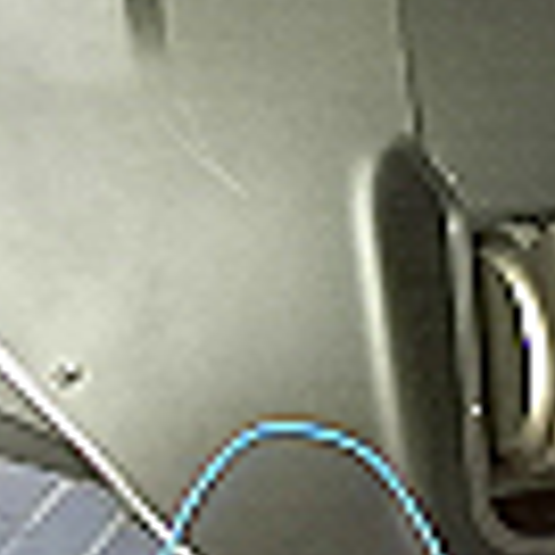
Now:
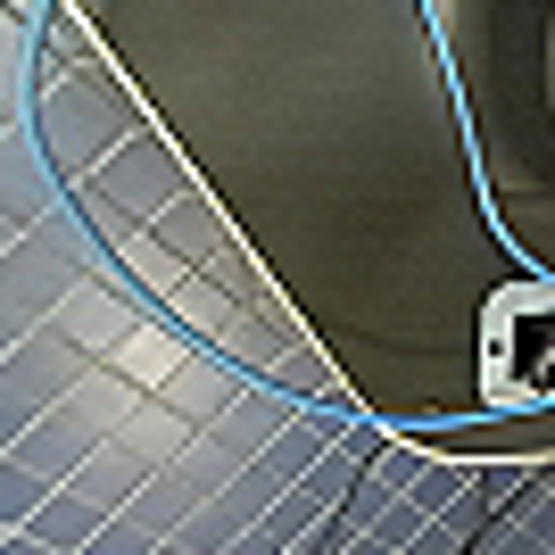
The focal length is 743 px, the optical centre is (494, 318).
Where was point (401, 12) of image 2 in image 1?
[375, 492]
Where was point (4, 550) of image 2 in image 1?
out of view
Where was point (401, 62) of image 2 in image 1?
[380, 521]
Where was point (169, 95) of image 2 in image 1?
out of view
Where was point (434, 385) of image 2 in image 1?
out of view
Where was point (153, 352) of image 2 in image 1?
out of view
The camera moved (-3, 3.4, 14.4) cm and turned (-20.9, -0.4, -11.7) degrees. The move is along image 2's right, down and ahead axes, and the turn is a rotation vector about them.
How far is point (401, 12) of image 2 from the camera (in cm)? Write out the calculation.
Same point in image 1: (375, 492)
Lens distortion: small
Corrected for the turn = (375, 492) rotated by (20.9, 0.4, 11.7) degrees = (377, 192)
Parallax in y = 192 − 12 = 180 px
Pixels from centre = 192 − 318 = -126 px
Depth = (focal length × move down − pixels from centre × move ahead) / parallax = (743 × 3.4 − (-126) × 14.4) / 180 = (2526.2 − (-1814.4)) / 180 = 4340.6 / 180 = 24.1 cm
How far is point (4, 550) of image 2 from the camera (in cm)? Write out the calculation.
Same point in image 1: out of view, so can't triangulate
Depth by eye ≈ 61.2 cm
